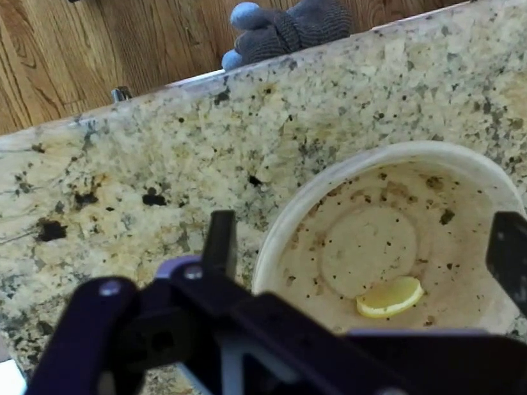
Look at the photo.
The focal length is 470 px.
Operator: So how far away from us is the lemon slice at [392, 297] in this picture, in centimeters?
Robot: 38.0 centimeters
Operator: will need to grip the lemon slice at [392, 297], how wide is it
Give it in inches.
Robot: 1.0 inches
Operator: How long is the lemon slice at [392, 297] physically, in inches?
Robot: 2.2 inches
